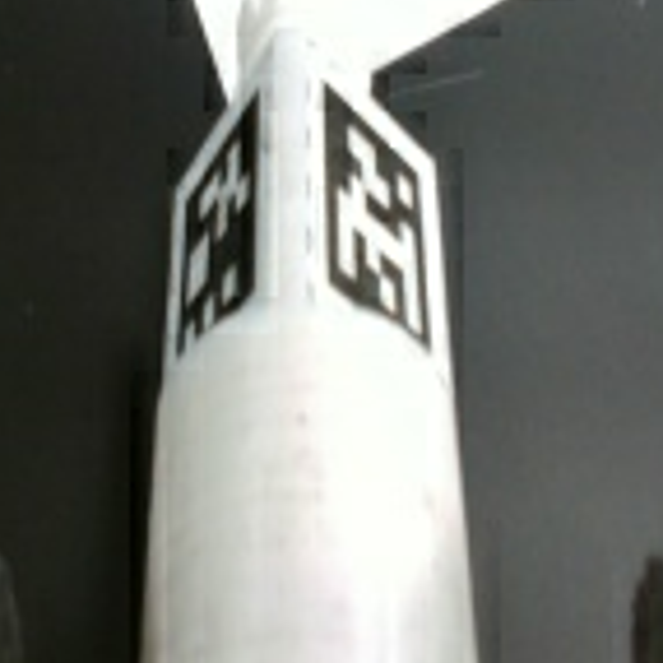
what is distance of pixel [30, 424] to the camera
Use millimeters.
Approx. 122 millimeters.

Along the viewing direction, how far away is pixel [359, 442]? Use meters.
Approx. 0.086 meters.

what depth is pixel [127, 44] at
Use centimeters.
Approx. 15.1 centimeters.

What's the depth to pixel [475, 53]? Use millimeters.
Approx. 165 millimeters.

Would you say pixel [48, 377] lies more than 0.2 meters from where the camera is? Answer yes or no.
No.

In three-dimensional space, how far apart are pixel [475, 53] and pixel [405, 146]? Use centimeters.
Approx. 6.2 centimeters.

